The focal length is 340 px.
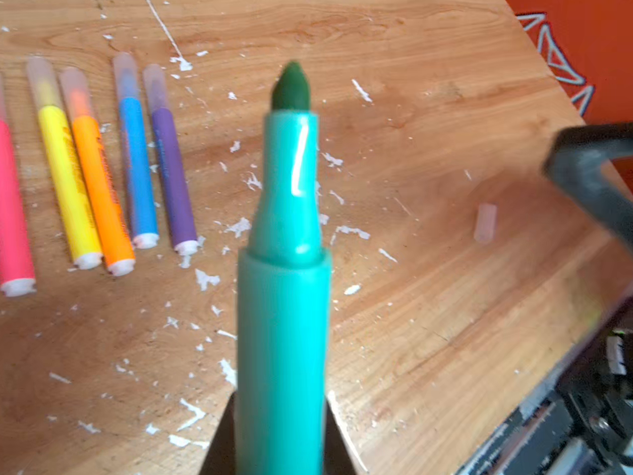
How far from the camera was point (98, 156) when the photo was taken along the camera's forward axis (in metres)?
0.195

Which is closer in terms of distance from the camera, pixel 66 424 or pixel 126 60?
pixel 66 424

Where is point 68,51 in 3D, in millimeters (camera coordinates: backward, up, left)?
(-214, 124, 178)

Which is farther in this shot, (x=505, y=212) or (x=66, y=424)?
(x=505, y=212)

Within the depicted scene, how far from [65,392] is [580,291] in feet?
1.536

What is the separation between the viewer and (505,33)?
51.6 cm

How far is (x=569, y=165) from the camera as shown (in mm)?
121

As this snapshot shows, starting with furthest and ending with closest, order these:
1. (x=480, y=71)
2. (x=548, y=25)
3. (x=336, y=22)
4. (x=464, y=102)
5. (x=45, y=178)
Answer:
(x=548, y=25) → (x=480, y=71) → (x=464, y=102) → (x=336, y=22) → (x=45, y=178)

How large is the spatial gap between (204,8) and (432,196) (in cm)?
26.5

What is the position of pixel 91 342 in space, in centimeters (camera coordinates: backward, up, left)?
(-17.9, -5.5, 12.7)

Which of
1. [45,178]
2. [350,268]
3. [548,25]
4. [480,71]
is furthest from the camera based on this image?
[548,25]

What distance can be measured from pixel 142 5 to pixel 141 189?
160 mm

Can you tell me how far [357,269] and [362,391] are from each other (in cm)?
8.2

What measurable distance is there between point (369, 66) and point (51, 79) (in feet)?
0.948

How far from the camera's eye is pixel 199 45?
267mm

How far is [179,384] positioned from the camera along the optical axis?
0.644ft

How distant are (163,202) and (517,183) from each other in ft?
1.248

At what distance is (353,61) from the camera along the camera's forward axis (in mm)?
349

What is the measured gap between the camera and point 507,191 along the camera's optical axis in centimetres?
40.0

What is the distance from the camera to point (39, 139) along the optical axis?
19.1 centimetres

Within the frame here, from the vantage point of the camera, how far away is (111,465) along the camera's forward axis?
0.171 metres

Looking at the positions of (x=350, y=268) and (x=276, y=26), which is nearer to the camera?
(x=350, y=268)

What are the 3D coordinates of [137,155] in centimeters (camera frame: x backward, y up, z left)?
(-20.7, 5.0, 11.8)
